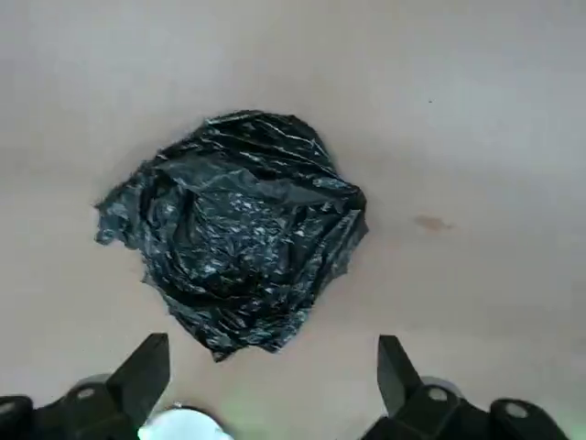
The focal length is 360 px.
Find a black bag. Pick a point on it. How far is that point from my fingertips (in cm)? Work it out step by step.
Where the fingertips would meet: pixel (275, 340), depth ≈ 15.6 cm
Black bag: pixel (243, 219), depth ≈ 56.2 cm
Forward = object depth - fingertip depth = 56.2 - 15.6 = 40.6 cm
Right of the fingertips ≈ -7.3 cm
Down from the fingertips ≈ -5.9 cm
Straight-line distance = sqrt(forward^2 + right^2 + down^2) = sqrt(40.6^2 + (-7.3)^2 + (-5.9)^2) = 41.7 cm
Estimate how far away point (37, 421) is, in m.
0.094
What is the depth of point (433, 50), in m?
0.506
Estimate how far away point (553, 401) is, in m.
0.752
